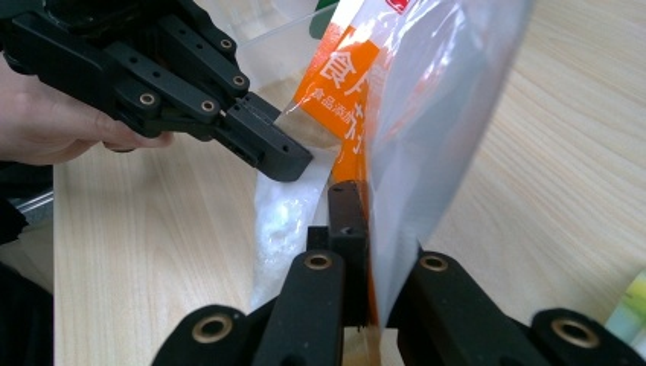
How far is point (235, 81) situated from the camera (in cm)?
15.5

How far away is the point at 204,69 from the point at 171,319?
140 millimetres

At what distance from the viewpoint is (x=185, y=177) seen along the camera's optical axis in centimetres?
25.2

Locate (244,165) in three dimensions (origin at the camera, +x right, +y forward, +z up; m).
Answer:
(-0.059, 0.250, 0.013)

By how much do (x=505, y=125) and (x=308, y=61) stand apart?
0.555 feet

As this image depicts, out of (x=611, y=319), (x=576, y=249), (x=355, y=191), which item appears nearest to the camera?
(x=355, y=191)

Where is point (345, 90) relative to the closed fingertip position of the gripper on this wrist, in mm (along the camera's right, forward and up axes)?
(-1, 7, 40)

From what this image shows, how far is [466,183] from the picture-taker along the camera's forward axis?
0.21 metres

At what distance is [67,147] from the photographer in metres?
0.19

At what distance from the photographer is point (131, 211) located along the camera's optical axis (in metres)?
0.24

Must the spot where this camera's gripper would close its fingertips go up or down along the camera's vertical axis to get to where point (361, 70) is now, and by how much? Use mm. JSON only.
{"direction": "up", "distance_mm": 47}

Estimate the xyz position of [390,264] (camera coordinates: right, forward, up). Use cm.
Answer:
(1.5, 7.4, -1.8)

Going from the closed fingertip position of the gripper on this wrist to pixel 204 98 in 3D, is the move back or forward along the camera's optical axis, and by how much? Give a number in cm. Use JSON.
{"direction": "forward", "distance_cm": 2.8}

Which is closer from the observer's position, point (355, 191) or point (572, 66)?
point (355, 191)

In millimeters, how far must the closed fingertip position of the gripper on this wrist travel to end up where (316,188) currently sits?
33

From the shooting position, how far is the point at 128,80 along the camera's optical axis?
132mm

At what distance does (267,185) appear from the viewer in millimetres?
162

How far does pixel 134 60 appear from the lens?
137 mm

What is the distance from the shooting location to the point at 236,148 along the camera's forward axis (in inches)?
5.83

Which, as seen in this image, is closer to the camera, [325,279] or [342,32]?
[325,279]

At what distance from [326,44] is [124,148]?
157 millimetres

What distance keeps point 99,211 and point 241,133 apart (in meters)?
0.17

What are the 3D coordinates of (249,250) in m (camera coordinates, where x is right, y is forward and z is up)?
(-0.046, 0.208, -0.043)

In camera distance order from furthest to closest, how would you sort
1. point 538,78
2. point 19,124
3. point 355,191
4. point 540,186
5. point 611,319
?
point 538,78 → point 540,186 → point 19,124 → point 611,319 → point 355,191

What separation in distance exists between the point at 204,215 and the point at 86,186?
0.11 meters

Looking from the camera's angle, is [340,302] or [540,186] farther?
[540,186]

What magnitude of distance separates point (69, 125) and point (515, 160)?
0.835 ft
